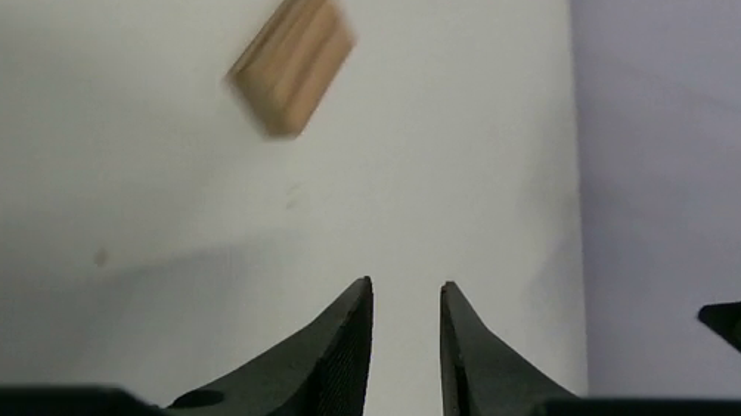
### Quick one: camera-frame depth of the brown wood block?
0.237m

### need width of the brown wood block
0.039m

